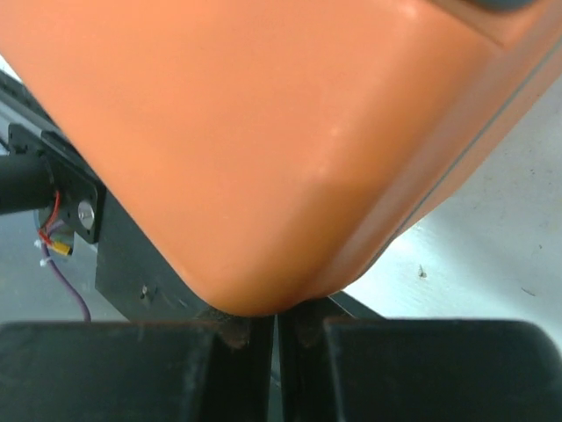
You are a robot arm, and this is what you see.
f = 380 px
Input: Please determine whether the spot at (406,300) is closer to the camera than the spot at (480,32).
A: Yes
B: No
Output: B
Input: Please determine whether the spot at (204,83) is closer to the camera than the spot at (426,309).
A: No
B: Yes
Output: B
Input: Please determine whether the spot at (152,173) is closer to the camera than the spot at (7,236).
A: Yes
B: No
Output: A
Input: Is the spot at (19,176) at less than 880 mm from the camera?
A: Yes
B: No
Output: A
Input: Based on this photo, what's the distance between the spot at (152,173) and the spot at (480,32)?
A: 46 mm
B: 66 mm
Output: B
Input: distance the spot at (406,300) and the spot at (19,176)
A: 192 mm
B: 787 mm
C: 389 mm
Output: C
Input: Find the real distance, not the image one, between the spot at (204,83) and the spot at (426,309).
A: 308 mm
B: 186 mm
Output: B
